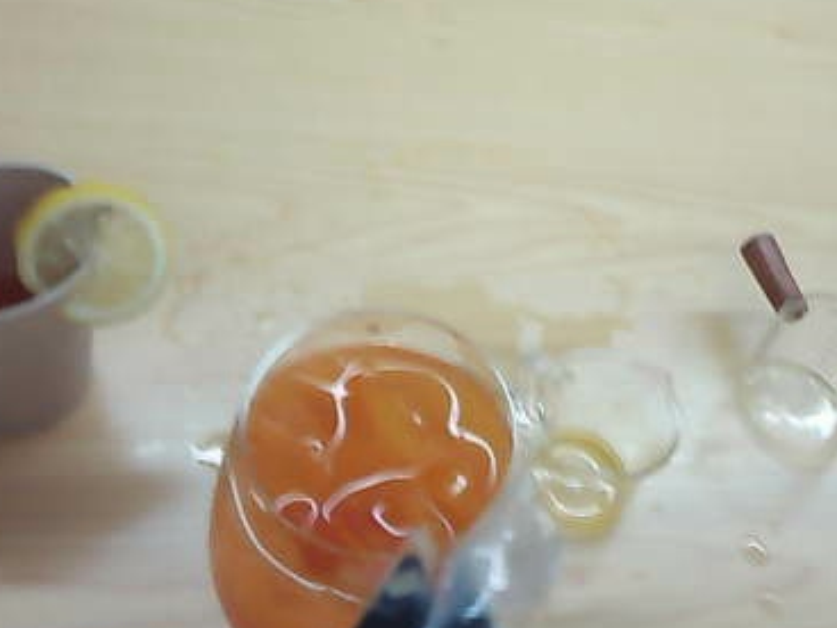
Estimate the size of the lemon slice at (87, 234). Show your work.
True size: about 5.1 cm
Opposite edges: (79, 182), (103, 322)
Size in pixels = sqrt((103 - 79)^2 + (322 - 182)^2) = 142 px
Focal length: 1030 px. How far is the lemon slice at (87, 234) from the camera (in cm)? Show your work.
Depth = focal length * true size / size in pixels = 1030 * 5.1 / 142 = 37.0 cm
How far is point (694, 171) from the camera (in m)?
0.621
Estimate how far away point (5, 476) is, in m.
0.410
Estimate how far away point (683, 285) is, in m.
0.556
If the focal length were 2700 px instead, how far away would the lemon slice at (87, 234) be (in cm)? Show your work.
Depth = focal length * true size / size in pixels = 2700 * 5.1 / 142 = 97.0 cm
